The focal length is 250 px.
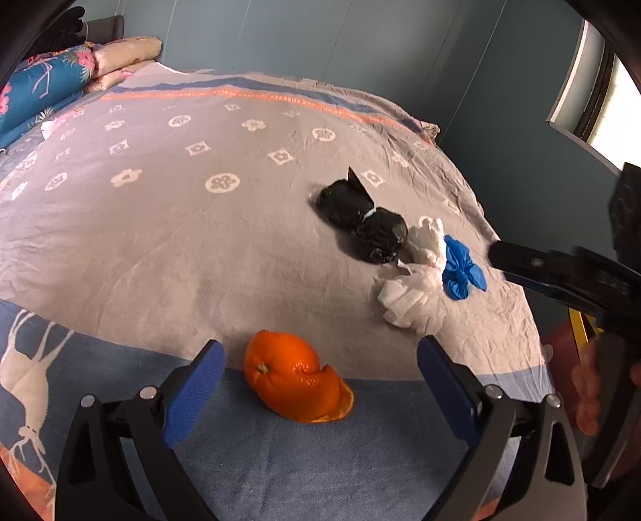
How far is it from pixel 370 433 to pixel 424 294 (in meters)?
0.127

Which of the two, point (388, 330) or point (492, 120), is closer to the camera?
point (388, 330)

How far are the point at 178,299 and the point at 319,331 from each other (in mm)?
114

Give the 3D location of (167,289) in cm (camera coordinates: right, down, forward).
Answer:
(-12.4, 1.4, 17.2)

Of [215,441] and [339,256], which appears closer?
[215,441]

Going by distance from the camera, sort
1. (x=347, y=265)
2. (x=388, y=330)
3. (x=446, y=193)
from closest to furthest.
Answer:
(x=388, y=330) < (x=347, y=265) < (x=446, y=193)

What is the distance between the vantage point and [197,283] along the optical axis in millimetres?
184

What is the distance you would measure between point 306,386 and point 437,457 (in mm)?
127

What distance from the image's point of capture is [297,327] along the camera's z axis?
0.600 feet

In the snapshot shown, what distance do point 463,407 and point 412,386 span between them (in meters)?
0.119

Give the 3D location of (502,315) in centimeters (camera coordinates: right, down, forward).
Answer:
(23.9, 5.6, 25.6)

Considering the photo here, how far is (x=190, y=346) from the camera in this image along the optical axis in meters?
0.149

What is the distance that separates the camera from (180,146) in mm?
307

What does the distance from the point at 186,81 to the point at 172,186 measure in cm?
59.9

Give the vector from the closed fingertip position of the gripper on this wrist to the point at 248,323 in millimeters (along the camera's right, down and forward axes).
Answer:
(-53, 3, 44)

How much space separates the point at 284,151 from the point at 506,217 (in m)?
0.902

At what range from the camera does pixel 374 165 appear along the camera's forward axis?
15.83 inches

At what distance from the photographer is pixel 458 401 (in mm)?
68

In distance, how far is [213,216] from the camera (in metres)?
0.238

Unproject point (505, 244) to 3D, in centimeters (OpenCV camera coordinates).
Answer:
(12.0, -1.8, 12.6)

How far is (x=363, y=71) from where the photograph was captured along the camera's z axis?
1.116 meters

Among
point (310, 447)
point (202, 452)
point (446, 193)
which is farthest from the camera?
point (446, 193)

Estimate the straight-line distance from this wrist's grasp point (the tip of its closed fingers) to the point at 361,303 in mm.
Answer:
92

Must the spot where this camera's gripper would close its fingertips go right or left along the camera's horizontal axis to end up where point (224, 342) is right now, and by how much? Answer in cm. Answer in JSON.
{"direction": "left", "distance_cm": 6.8}

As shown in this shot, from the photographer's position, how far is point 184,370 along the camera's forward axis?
8.1 centimetres

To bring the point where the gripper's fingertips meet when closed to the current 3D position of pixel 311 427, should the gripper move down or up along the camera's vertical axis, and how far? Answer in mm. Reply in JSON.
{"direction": "down", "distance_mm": 64}

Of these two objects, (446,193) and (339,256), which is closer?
(339,256)
